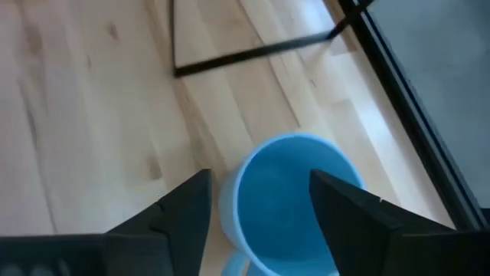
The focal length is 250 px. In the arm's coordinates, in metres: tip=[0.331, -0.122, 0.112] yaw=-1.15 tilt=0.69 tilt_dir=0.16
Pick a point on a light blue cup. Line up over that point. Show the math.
Light blue cup: at (269, 225)
Going straight down, the gripper lands at: (231, 194)
Error right in the image ~ 0.038 m
Error up in the image ~ -0.025 m
Image right, in the arm's axes = (cos(yaw), sin(yaw)) = (cos(-1.15), sin(-1.15)) = (0.408, -0.913)
Image up, in the arm's axes = (-sin(yaw), cos(yaw)) = (0.913, 0.408)
Move = error right * image right + error up * image up = 0.038 * (0.408, -0.913) + (-0.025) * (0.913, 0.408) = (-0.007, -0.045) m
Target = tip + move = (0.331, -0.122) + (-0.007, -0.045) = (0.324, -0.167) m
Length of the move = sqrt((-0.007)**2 + (-0.045)**2) = 0.046 m
Lined up to begin with (within 0.02 m)? 0.046 >= 0.02, so no
